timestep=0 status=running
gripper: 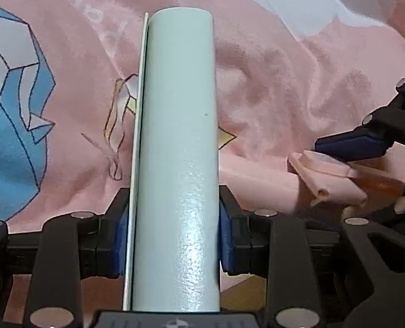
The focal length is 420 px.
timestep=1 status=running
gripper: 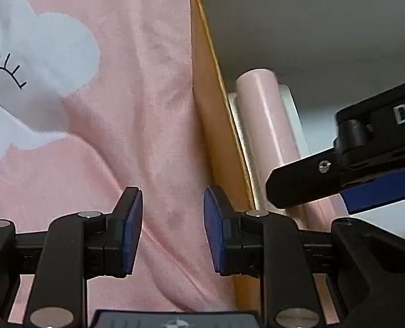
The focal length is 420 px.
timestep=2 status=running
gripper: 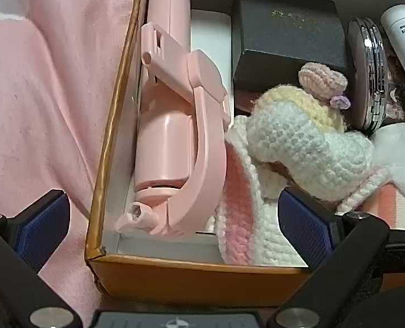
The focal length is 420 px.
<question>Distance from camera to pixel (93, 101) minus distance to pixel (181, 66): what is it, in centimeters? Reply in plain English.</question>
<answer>Pixel (93, 101) sits deeper in the scene than pixel (181, 66), by 4.5 cm.</answer>
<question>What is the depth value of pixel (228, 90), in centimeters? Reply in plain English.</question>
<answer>The camera sees pixel (228, 90) at a depth of 25.5 cm.</answer>
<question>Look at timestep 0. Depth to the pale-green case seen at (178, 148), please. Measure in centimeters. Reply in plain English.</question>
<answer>The distance between the lens and the pale-green case seen at (178, 148) is 13.5 cm.</answer>
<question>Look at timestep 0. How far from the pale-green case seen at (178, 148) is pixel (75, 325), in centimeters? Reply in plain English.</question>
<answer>Pixel (75, 325) and the pale-green case seen at (178, 148) are 8.0 cm apart.</answer>
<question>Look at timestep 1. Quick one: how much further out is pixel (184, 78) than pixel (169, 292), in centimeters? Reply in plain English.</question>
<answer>Pixel (184, 78) is more remote from the camera than pixel (169, 292) by 5.5 cm.</answer>
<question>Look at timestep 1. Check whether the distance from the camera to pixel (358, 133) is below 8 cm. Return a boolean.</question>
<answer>false</answer>
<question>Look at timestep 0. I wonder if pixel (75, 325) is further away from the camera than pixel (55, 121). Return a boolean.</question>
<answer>false</answer>
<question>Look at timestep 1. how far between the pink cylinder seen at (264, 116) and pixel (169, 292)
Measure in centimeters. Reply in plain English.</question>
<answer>The pink cylinder seen at (264, 116) and pixel (169, 292) are 12.3 cm apart.</answer>
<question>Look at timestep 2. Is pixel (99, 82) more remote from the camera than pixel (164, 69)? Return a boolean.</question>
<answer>true</answer>
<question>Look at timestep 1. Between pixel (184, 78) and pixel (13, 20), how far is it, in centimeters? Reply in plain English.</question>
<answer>In the real scene, pixel (13, 20) and pixel (184, 78) are separated by 14.3 cm, point to point.</answer>
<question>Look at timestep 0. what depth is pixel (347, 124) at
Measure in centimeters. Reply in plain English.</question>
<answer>From the lens, pixel (347, 124) is about 25.3 cm away.</answer>
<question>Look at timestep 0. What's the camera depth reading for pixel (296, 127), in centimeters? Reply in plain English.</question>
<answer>In camera coordinates, pixel (296, 127) has a depth of 25.0 cm.</answer>
